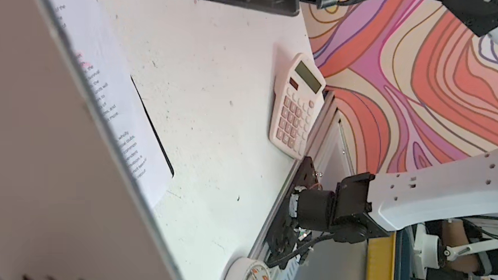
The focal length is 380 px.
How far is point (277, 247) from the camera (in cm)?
58.6
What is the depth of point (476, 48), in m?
0.666
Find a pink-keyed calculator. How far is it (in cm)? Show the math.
Position in the image: (296, 106)
Opposite edges: (292, 156), (303, 53)
Apparent size = sqrt((303 - 292)^2 + (156 - 53)^2) = 104 px
True size ≈ 15.9 cm
Depth = focal length * true size / apparent size = 380 * 15.9 / 104 = 58.1 cm
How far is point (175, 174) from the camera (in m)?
0.420
